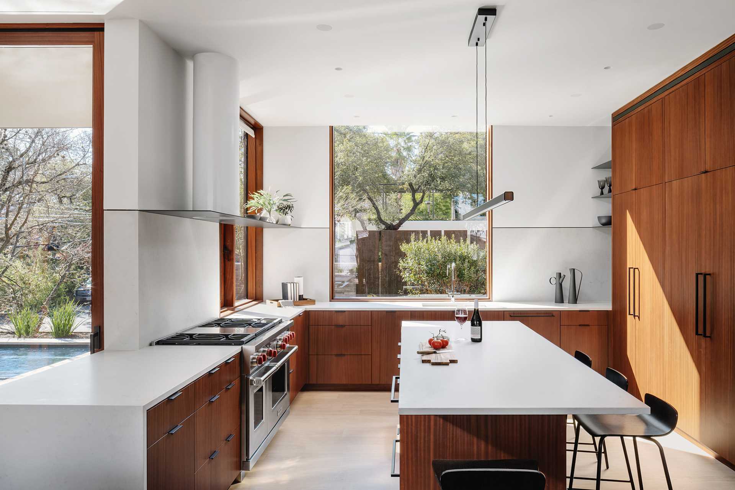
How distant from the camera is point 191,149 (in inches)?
136

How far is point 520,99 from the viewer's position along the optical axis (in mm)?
4246

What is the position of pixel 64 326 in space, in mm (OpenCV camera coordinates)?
(-1773, 478, 2650)

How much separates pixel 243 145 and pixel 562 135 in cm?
363

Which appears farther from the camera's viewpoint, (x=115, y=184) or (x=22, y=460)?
(x=115, y=184)

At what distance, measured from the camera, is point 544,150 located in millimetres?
5246

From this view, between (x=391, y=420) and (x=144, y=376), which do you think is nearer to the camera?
(x=144, y=376)

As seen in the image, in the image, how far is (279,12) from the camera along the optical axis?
2654 millimetres

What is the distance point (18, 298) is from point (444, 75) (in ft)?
10.7

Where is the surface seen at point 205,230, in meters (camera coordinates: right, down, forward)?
(-1.32, -0.12, 3.68)

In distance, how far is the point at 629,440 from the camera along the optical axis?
353 centimetres

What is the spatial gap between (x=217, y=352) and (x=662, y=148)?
3.70m

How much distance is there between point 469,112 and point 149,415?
160 inches

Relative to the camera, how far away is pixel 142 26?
9.00ft

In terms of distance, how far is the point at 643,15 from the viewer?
8.79ft

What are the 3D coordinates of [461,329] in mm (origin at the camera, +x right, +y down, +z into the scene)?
(722, 650, 3461)

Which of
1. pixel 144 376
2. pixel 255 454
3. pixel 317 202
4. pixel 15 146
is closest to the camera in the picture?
pixel 144 376

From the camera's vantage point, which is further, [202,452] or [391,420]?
[391,420]

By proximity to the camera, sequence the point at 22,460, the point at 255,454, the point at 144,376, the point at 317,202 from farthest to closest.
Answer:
the point at 317,202 > the point at 255,454 > the point at 144,376 > the point at 22,460

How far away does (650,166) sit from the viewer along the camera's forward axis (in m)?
3.84

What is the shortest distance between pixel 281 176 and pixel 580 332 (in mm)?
3673

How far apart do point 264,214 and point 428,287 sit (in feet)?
6.92

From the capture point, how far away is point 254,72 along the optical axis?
3578mm
